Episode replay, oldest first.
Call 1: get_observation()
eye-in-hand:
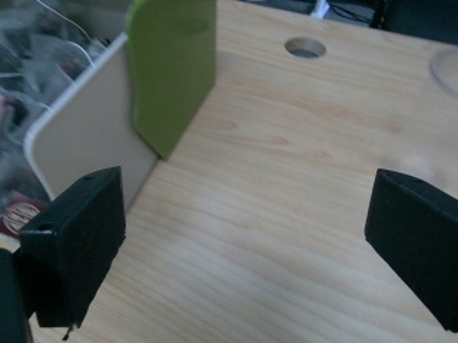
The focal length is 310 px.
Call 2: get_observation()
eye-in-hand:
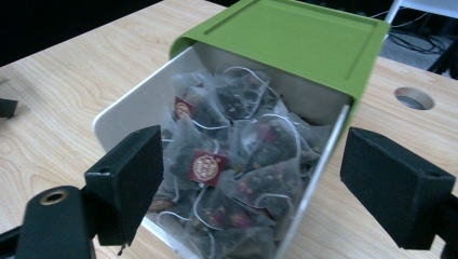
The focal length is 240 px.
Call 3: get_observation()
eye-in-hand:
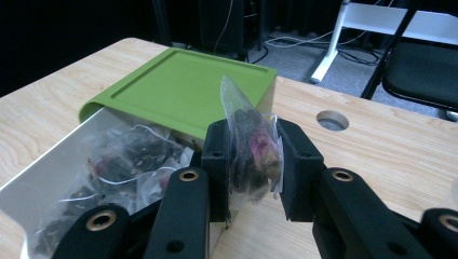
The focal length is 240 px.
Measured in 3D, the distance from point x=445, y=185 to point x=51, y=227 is 16.6 in.
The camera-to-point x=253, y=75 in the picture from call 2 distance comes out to 6.8 in.
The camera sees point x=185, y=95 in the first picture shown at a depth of 10.0 in.
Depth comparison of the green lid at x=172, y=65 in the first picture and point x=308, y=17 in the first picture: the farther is point x=308, y=17 in the first picture.
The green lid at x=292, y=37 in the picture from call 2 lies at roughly 7.7 in from the camera.
